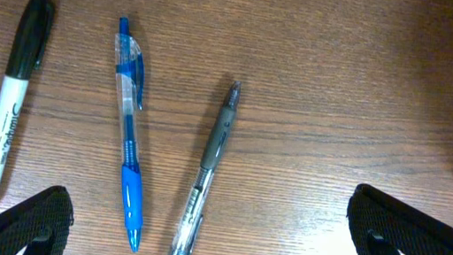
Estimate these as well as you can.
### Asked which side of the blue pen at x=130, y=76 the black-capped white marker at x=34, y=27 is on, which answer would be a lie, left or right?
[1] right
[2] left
1

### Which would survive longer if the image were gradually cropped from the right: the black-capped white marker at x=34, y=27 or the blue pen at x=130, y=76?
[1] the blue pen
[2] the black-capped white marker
2

